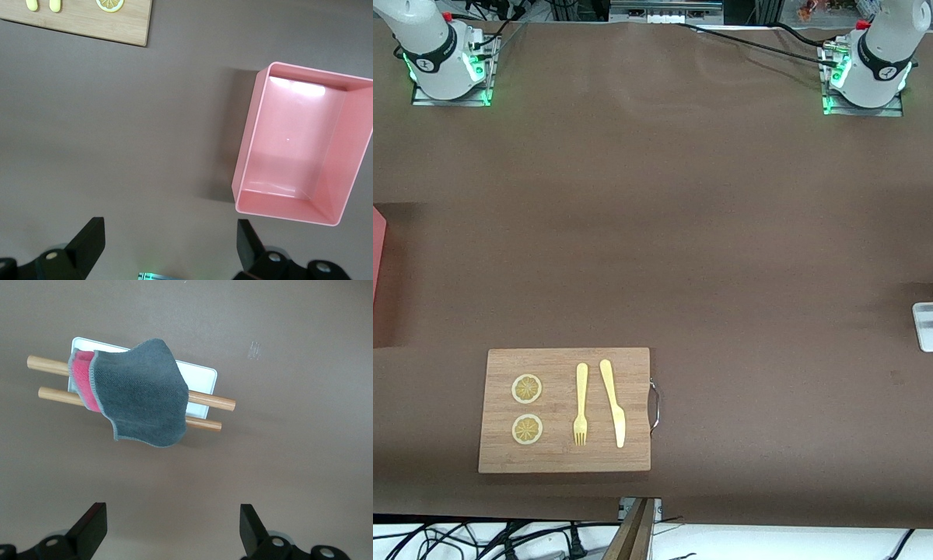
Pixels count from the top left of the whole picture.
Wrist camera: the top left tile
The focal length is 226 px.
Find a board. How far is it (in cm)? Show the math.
Pixel: (87, 23)
Edge pixels: (21, 23), (149, 23)
Size in pixels = 149 - 21 = 128 px
True size: about 27.7 cm
Distance = focal length * true size / size in pixels = 226 * 27.7 / 128 = 48.9 cm
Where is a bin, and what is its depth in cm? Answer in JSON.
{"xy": [246, 152], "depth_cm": 48.2}
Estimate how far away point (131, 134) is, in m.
0.552
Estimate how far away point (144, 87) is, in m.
0.526
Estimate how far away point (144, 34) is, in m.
0.490
